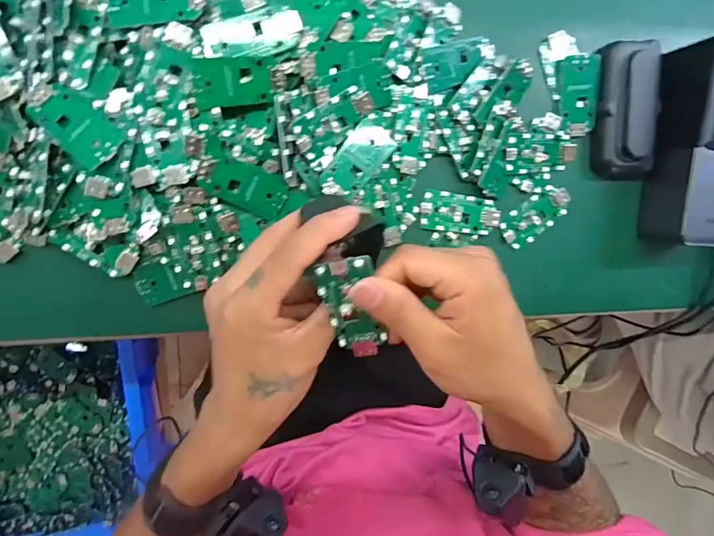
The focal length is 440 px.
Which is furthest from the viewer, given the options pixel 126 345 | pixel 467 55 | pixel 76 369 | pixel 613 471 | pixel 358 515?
pixel 613 471

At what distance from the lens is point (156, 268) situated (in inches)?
12.82

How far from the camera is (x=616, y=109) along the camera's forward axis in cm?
35.5

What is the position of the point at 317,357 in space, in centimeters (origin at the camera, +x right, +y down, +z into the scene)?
(-2.3, 5.2, 25.4)

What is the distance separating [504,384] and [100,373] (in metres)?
0.634

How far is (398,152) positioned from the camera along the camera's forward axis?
1.105 ft

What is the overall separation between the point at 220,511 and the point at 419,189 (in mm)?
277

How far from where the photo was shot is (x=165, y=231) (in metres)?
0.311

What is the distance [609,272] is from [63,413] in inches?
29.27

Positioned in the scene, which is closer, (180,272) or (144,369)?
(180,272)

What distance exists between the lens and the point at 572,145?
1.199 ft

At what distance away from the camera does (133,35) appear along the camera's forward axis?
11.58 inches

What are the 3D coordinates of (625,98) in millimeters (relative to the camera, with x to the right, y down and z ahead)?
(216, -136, 352)

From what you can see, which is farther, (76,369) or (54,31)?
(76,369)

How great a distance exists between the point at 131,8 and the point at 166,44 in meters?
0.035

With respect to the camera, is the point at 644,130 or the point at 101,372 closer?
the point at 644,130

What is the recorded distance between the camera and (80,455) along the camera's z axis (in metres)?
0.658

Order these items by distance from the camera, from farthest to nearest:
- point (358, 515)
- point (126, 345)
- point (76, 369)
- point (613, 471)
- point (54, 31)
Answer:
1. point (613, 471)
2. point (76, 369)
3. point (126, 345)
4. point (358, 515)
5. point (54, 31)

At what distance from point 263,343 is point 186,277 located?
0.125m

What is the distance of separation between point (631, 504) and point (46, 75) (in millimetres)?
1612

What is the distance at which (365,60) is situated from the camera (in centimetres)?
31.9

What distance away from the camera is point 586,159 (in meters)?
0.375

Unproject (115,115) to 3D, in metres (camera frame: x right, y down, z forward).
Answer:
(-0.161, -0.102, 0.293)
